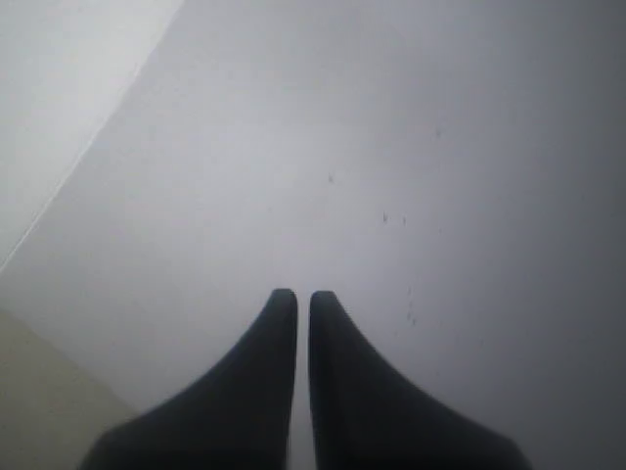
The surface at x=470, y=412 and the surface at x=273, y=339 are 496 millimetres apart.
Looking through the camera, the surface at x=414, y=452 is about 53 millimetres away.
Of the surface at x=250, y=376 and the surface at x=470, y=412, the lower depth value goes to the surface at x=250, y=376.
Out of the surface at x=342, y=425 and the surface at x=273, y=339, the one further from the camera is the surface at x=273, y=339.
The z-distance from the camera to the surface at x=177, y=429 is 57 millimetres.
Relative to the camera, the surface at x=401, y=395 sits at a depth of 74 millimetres.
